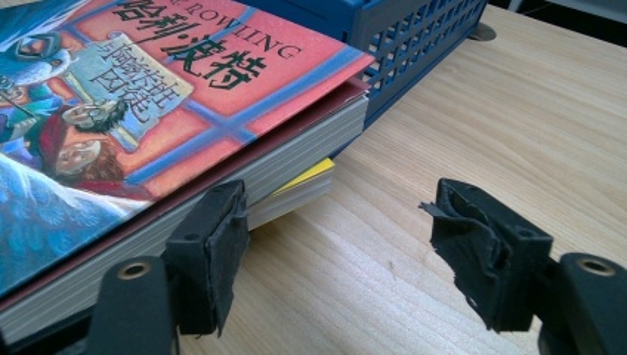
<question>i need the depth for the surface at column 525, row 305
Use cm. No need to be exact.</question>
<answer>7 cm</answer>
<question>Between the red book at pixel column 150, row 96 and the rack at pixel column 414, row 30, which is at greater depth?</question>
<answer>The rack</answer>
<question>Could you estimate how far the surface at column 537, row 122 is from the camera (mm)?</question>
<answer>244 mm</answer>
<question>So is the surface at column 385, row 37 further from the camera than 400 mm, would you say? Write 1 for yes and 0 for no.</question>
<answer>0</answer>
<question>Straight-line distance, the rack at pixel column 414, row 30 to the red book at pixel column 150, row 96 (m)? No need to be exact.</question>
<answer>0.17 m</answer>
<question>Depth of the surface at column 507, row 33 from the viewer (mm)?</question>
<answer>338 mm</answer>
